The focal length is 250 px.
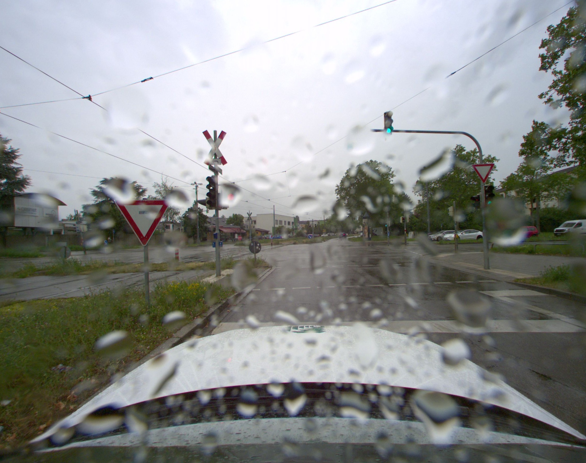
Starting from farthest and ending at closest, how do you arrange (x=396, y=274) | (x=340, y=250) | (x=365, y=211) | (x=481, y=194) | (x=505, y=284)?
(x=365, y=211) → (x=481, y=194) → (x=340, y=250) → (x=396, y=274) → (x=505, y=284)

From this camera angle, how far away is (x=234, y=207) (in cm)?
940

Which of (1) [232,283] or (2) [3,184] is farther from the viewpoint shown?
(2) [3,184]

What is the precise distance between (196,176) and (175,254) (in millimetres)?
6780

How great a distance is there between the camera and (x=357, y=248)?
808 inches

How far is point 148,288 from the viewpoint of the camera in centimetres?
613

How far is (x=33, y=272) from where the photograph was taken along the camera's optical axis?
10725 millimetres

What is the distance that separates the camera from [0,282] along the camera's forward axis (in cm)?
929

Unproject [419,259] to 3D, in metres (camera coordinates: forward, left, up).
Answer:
(12.76, -6.61, -1.42)

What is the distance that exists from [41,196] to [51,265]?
48201mm

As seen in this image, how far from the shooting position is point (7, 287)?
846cm

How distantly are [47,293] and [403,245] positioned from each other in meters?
23.4

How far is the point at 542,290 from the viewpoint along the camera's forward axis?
595 cm

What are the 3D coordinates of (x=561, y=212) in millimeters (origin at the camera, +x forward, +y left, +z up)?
(50787, -56915, 4106)

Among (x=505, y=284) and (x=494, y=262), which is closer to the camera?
(x=505, y=284)

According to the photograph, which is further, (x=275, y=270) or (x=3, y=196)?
(x=3, y=196)

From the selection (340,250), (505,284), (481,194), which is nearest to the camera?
(505,284)

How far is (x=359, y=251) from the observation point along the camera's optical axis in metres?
19.0

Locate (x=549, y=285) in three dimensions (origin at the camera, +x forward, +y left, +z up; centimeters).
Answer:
(600, -643, -133)

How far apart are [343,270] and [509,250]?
11441mm

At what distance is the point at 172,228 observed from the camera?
42.8 meters

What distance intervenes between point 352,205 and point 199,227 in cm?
3143

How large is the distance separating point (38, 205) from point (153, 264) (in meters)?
48.0
